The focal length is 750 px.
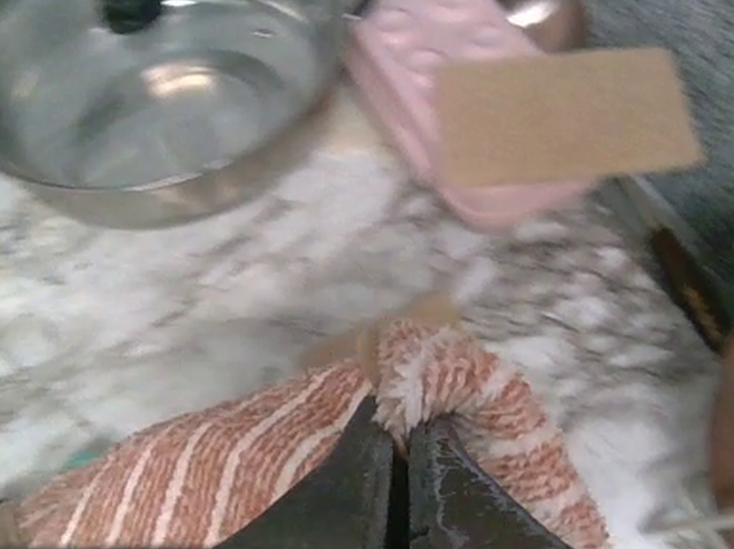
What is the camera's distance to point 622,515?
0.387 m

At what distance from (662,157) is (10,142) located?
0.421 meters

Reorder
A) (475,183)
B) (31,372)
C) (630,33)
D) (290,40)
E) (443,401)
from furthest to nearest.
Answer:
1. (290,40)
2. (630,33)
3. (31,372)
4. (475,183)
5. (443,401)

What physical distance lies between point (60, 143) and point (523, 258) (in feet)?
1.155

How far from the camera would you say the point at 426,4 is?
54.2 cm

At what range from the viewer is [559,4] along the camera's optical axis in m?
0.545

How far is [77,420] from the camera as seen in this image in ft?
1.499

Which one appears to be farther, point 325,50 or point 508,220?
point 325,50

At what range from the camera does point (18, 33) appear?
0.565 m

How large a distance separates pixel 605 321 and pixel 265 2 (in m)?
0.363

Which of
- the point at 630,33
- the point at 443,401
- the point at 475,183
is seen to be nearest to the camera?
the point at 443,401

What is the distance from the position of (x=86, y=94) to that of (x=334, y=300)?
0.894ft

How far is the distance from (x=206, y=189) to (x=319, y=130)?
9.8 centimetres

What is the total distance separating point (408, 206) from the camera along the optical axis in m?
0.521

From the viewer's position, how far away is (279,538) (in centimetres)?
7.8

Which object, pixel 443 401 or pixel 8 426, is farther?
pixel 8 426

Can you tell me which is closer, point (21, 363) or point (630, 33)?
point (21, 363)

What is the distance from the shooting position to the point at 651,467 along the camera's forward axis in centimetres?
40.0

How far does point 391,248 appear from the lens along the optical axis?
1.652 feet

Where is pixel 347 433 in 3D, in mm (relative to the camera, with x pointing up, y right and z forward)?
(-25, -3, 117)

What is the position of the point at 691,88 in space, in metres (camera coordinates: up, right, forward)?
(0.122, 0.212, 0.484)

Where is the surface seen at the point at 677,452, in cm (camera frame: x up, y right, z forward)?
(-10.0, 17.4, 40.3)

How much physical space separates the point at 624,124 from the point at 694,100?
7.9 centimetres
